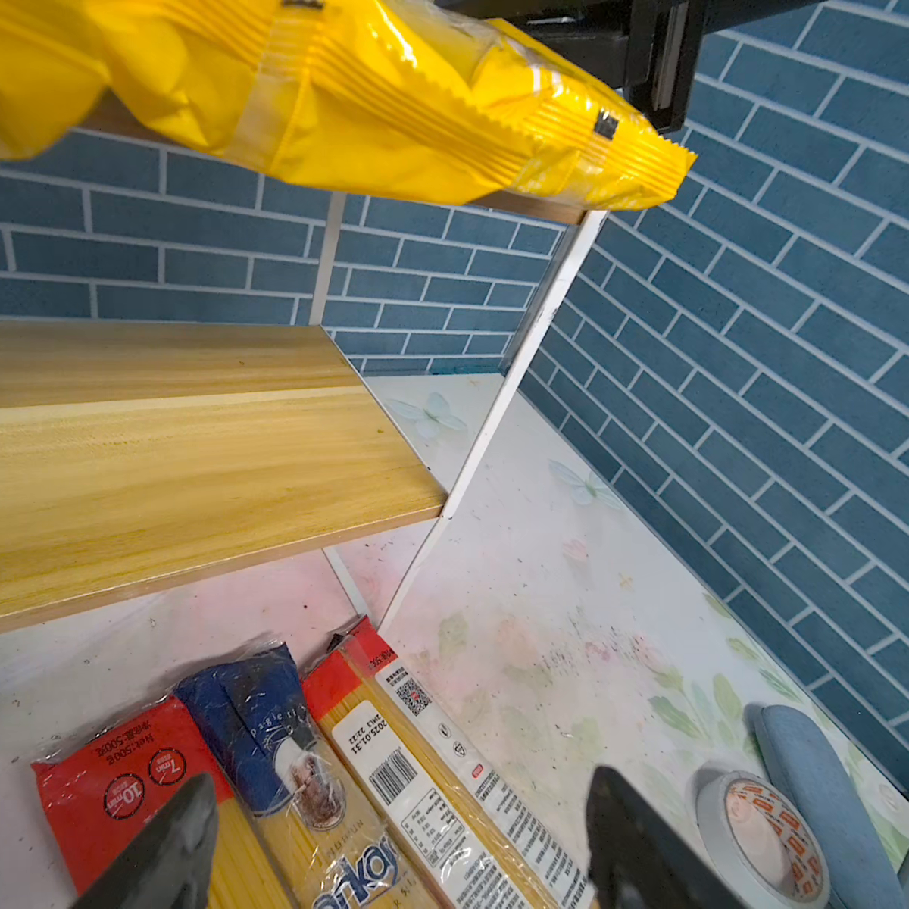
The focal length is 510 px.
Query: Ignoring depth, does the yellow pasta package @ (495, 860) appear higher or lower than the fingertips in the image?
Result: Lower
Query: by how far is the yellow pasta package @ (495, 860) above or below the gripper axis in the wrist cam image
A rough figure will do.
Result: 251 millimetres down
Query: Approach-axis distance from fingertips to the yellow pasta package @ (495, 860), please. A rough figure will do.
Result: Around 123 millimetres
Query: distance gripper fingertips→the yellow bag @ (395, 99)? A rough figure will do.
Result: Around 134 millimetres
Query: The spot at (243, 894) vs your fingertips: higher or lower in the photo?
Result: Lower
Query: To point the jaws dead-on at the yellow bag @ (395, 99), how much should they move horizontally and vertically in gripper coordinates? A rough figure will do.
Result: 1 millimetre left, then 109 millimetres up
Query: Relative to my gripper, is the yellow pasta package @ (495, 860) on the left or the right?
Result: Right
